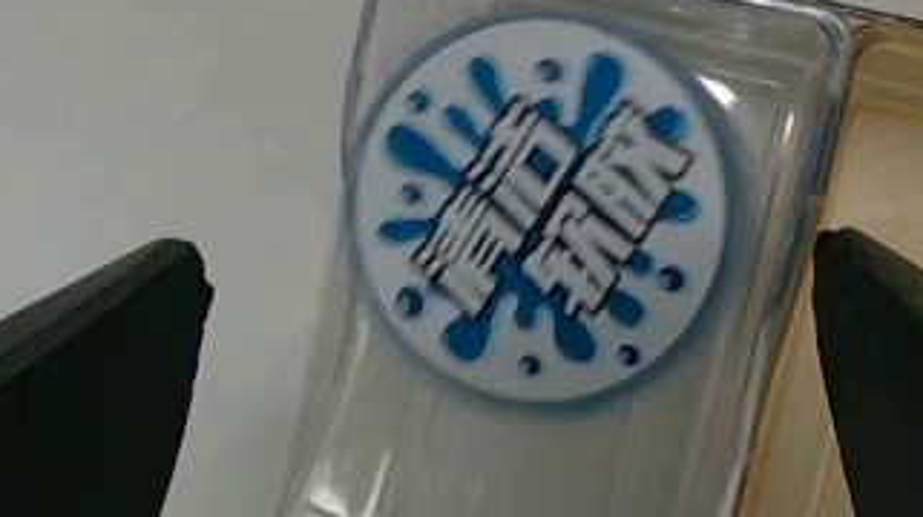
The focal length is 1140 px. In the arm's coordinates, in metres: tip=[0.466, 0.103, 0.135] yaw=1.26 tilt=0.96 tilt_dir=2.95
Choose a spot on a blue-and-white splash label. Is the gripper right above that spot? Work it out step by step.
Blue-and-white splash label: pixel (536, 182)
Going straight down, the gripper lands at: (542, 248)
Offset right in the image ~ -0.001 m
Offset up in the image ~ 0.010 m
Image right, in the arm's axes = (cos(yaw), sin(yaw)) = (cos(1.26), sin(1.26)) = (0.306, 0.952)
Image up, in the arm's axes = (-sin(yaw), cos(yaw)) = (-0.952, 0.306)
Move = offset right * image right + offset up * image up = -0.001 * (0.306, 0.952) + 0.010 * (-0.952, 0.306) = (-0.010, 0.002) m
Goal = tip + move = (0.466, 0.103) + (-0.010, 0.002) = (0.456, 0.105) m
Length of the move = sqrt((-0.010)**2 + 0.002**2) = 0.010 m
Lined up (within 0.02 m)? 0.010 < 0.02, so yes
